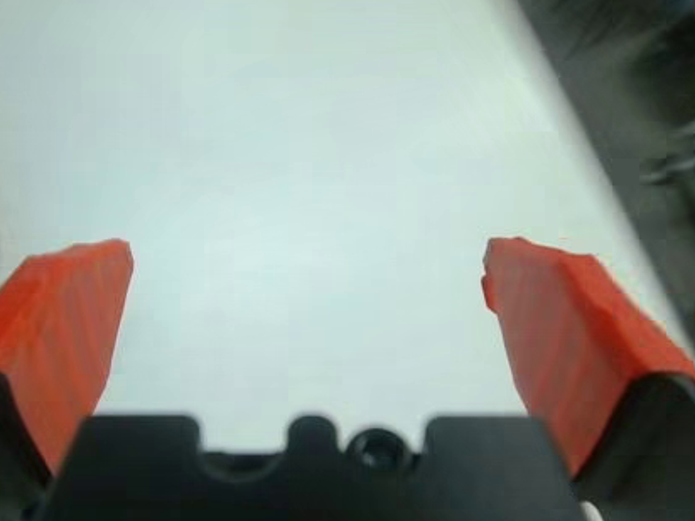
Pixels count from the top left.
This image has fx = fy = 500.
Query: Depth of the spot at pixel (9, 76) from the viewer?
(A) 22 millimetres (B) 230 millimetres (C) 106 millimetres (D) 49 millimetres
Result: B
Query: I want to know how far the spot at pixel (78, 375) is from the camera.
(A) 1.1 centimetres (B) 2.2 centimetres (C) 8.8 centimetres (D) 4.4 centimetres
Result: C
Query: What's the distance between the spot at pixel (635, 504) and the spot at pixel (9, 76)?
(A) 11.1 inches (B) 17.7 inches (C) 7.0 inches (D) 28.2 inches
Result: A
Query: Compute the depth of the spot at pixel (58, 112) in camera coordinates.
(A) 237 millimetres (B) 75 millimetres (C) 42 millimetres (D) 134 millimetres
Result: A
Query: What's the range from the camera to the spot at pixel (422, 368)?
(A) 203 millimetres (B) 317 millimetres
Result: B
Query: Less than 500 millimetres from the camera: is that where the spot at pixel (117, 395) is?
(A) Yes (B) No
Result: A
